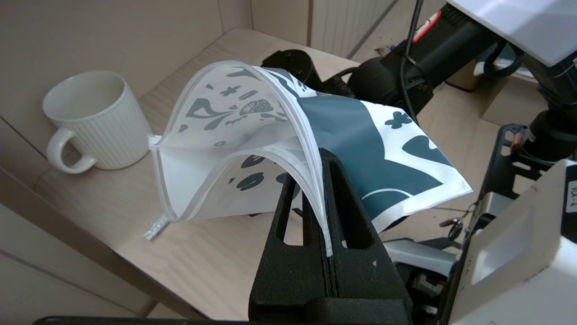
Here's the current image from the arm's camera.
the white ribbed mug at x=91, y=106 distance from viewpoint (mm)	408
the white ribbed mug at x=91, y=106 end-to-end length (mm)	130
